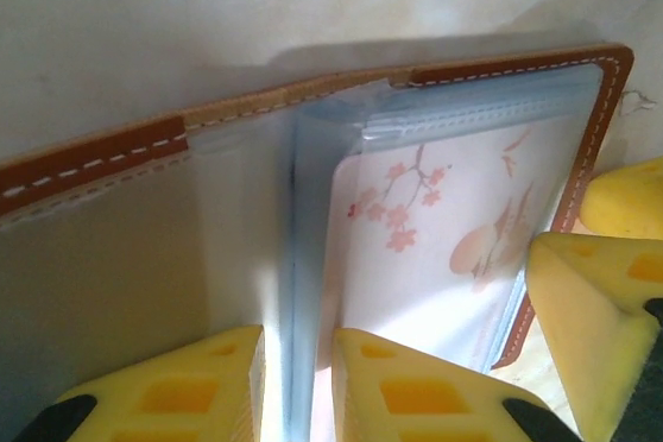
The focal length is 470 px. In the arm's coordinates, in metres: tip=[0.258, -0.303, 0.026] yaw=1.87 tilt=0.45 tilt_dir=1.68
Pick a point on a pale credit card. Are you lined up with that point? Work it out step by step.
Pale credit card: pixel (433, 235)
Where the gripper would land: (299, 349)
Gap right in the image ≈ 0.027 m
Gap up in the image ≈ 0.021 m
Image right, in the arm's axes = (cos(yaw), sin(yaw)) = (cos(1.87), sin(1.87)) = (-0.295, 0.956)
Image up, in the arm's axes = (-sin(yaw), cos(yaw)) = (-0.956, -0.295)
Move = gap right × image right + gap up × image up = 0.027 × (-0.295, 0.956) + 0.021 × (-0.956, -0.295) = (-0.028, 0.020) m
Goal = tip + move = (0.258, -0.303) + (-0.028, 0.020) = (0.230, -0.283) m
Length of the move = √((-0.028)² + 0.020²) = 0.034 m
Lined up (within 0.02 m)? 0.034 ≥ 0.02, so no
